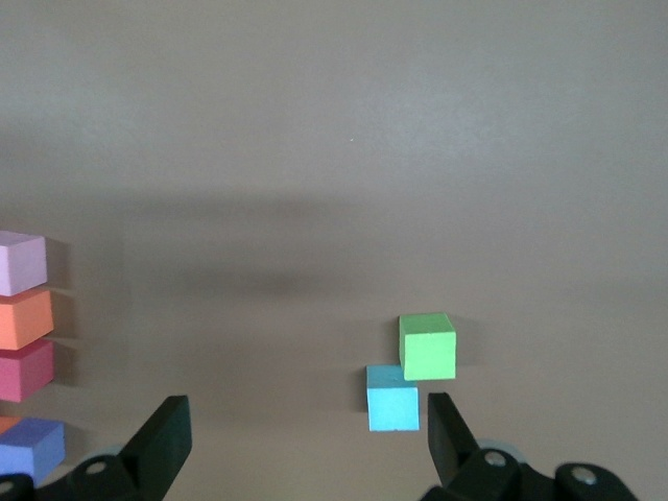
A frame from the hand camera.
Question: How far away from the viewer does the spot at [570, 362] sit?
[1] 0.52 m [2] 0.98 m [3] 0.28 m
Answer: 1

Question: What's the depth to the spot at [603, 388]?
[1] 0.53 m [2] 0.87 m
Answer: 1

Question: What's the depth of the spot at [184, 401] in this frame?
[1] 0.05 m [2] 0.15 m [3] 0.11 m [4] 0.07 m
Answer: 2

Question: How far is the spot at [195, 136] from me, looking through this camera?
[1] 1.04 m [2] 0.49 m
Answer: 2

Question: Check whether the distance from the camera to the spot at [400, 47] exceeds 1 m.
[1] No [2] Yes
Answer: 1

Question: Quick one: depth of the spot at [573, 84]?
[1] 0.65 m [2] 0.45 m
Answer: 2

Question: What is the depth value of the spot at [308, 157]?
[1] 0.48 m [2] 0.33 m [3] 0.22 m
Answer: 1

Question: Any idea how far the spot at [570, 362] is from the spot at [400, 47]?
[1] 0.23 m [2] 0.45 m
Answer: 2

